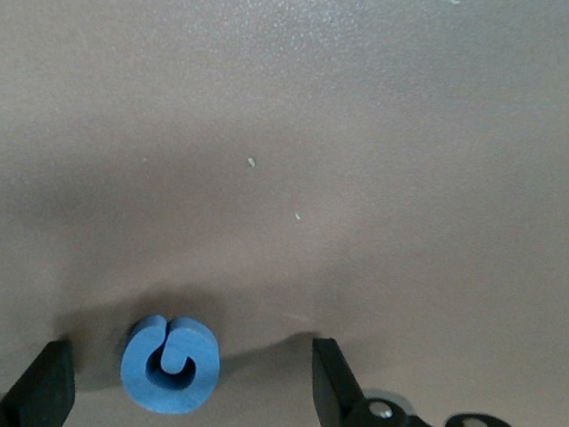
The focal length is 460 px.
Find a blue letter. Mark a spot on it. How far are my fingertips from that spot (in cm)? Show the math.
Where the fingertips would meet: pixel (192, 352), depth: about 16.4 cm
Blue letter: pixel (169, 364), depth: about 14.1 cm
Forward = object depth - fingertip depth = 14.1 - 16.4 = -2.3 cm
Right of the fingertips: about -0.6 cm
Down from the fingertips: about -0.4 cm
Distance = sqrt(forward^2 + right^2 + down^2) = sqrt((-2.3)^2 + (-0.6)^2 + (-0.4)^2) = 2.4 cm
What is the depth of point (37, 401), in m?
0.122
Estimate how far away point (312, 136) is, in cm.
13.8
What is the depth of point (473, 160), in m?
0.142
